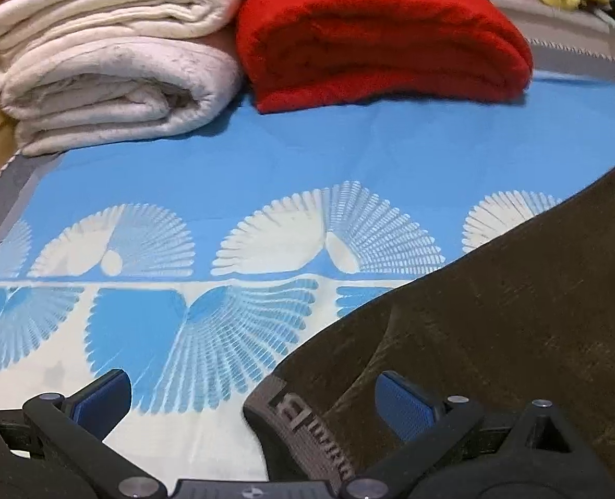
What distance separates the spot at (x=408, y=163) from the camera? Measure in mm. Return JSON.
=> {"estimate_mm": 562}
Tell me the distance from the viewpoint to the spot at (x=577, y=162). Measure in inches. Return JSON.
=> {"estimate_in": 21.7}
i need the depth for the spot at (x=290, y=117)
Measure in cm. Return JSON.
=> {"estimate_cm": 69.2}
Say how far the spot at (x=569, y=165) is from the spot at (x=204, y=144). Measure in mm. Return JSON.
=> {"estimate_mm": 646}
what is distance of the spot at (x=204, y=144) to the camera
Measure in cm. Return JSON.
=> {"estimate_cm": 66.7}
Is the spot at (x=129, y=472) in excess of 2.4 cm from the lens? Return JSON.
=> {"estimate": true}
